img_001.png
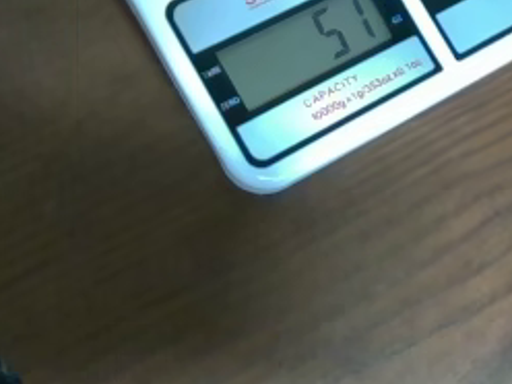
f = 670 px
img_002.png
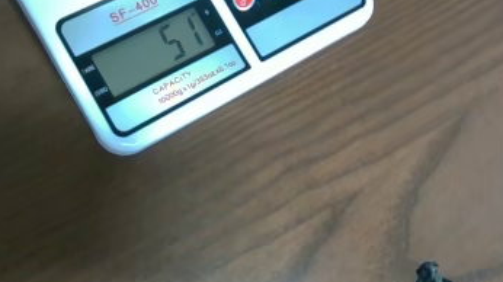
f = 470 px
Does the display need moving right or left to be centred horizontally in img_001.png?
Left
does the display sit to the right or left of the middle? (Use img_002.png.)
Left
